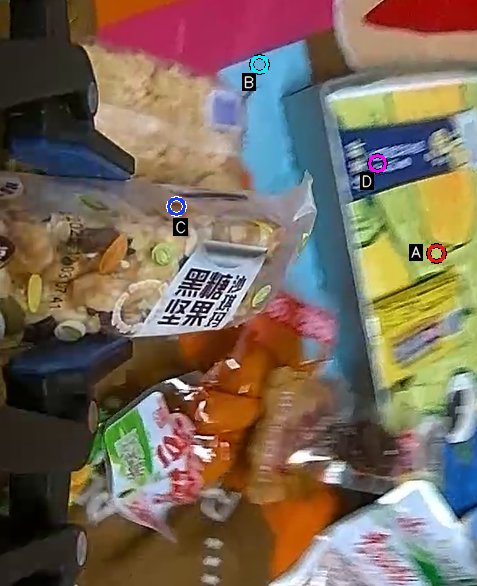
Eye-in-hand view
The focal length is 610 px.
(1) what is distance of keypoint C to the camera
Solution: 0.152 metres
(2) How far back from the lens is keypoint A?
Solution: 0.391 metres
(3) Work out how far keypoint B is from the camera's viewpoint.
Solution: 0.296 metres
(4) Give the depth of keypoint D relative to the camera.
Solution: 0.344 metres
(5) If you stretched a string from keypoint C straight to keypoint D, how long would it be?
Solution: 0.222 metres
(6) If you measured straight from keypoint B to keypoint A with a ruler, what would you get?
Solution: 0.181 metres
